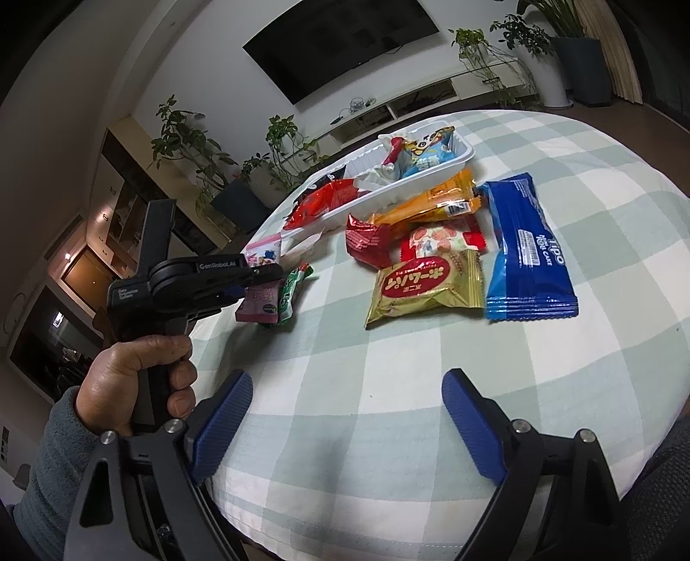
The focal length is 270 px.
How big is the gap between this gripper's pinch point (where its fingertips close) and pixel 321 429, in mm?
57

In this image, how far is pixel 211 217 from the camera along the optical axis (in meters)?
2.65

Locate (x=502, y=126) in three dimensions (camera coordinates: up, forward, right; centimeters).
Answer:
(25.2, 27.5, 22.9)

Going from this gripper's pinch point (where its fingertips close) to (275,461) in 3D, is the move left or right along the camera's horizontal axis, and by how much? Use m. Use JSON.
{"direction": "left", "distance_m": 0.051}

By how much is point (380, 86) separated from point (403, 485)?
222.6cm

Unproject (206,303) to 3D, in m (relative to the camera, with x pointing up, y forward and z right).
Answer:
(-0.004, 0.243, -0.142)

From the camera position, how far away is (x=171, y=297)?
0.18 metres

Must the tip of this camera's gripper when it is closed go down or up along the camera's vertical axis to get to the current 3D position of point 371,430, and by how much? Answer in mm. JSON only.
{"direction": "down", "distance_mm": 39}

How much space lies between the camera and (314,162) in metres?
1.85

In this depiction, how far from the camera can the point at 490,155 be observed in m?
0.24

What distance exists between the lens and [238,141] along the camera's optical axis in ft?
6.51

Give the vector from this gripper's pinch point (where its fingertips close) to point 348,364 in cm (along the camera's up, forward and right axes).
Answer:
(-0.9, 5.2, 0.1)

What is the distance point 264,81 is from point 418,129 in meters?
2.09

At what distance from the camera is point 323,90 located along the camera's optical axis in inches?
63.10

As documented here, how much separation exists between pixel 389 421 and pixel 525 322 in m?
0.10

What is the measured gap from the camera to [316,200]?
306 millimetres

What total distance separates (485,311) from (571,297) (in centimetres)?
5.6

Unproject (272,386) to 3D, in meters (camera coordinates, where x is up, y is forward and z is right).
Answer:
(-0.074, 0.209, -0.062)

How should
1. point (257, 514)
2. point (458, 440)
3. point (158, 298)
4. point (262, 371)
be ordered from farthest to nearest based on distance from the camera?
point (262, 371) > point (158, 298) > point (257, 514) > point (458, 440)

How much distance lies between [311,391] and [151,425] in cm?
13.2

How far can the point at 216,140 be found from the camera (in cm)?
199.2

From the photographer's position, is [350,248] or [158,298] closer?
[158,298]

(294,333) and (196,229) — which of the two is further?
(196,229)

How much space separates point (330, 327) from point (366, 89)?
2.12 m

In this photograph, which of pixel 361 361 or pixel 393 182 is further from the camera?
pixel 393 182

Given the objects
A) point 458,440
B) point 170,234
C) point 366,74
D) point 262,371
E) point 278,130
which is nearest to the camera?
point 458,440

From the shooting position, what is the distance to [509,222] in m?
0.14
